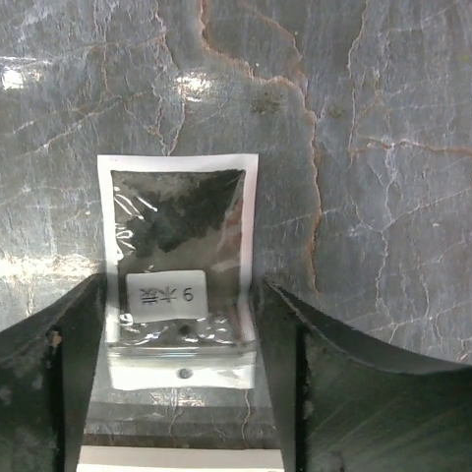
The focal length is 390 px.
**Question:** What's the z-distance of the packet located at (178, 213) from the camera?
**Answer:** 14.7 cm

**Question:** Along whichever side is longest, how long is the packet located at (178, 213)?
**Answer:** 9.5 cm

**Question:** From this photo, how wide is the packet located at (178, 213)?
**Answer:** 5.7 cm

